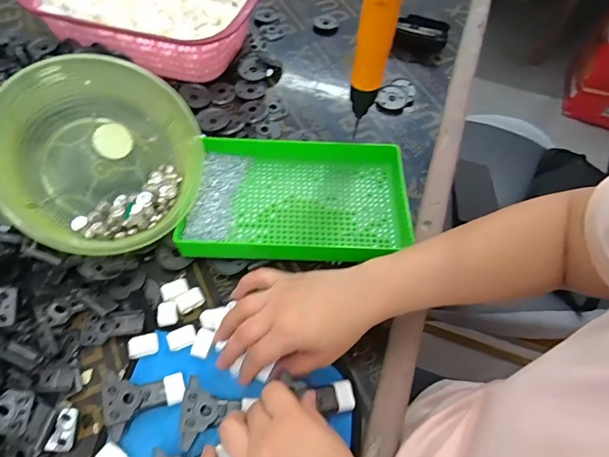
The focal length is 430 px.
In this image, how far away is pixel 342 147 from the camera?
0.513 meters

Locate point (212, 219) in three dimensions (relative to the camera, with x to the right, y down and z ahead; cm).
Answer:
(-10.1, -1.0, 46.6)

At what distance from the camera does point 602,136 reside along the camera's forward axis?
1.570m

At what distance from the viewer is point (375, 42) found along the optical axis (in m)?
0.405

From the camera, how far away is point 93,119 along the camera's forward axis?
1.530 ft

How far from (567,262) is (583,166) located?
1.618ft

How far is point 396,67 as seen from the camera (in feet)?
2.159

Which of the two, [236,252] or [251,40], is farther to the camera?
[251,40]

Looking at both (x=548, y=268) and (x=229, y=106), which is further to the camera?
(x=229, y=106)

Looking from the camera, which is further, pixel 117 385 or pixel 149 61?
pixel 149 61

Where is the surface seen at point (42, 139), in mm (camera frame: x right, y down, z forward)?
(-277, -94, 445)

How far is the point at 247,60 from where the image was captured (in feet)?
2.026

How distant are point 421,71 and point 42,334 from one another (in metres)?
0.589

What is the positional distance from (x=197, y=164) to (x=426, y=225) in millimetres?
263

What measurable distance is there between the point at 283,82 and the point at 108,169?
28.7 cm

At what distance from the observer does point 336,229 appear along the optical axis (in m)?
0.475

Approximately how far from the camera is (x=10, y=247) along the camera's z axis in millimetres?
382

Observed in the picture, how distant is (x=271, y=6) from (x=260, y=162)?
35.5 centimetres

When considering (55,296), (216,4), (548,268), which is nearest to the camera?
(548,268)

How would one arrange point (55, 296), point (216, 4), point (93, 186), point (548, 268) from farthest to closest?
point (216, 4) > point (93, 186) > point (55, 296) > point (548, 268)

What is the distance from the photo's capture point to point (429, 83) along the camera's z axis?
2.065 feet

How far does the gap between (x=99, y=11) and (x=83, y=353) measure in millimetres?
436

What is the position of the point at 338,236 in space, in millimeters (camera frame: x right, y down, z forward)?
(37, 9, 470)
